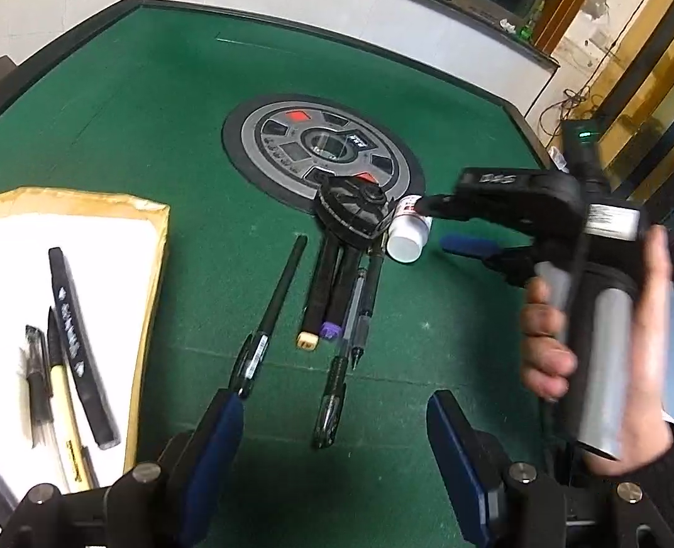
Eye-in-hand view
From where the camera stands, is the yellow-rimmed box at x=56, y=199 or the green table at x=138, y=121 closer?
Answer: the yellow-rimmed box
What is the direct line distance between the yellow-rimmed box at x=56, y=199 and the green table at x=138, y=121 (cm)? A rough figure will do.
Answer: 17 centimetres
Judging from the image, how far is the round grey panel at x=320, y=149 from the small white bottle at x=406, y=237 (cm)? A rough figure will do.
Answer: 15 centimetres
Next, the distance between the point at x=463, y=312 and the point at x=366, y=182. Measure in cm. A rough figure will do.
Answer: 14 centimetres
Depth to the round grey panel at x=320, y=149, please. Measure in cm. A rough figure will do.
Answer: 40 centimetres
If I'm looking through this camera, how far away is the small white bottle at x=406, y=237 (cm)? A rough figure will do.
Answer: 32 centimetres
